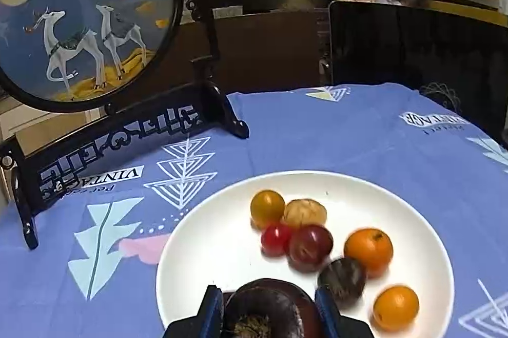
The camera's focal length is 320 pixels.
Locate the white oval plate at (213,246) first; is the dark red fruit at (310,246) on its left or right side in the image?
right
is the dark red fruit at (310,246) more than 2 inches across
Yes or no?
no
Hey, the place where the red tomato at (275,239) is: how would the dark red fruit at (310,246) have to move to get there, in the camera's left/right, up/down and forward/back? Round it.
left: 1 inch, up: 0 inches, forward: 1 inch
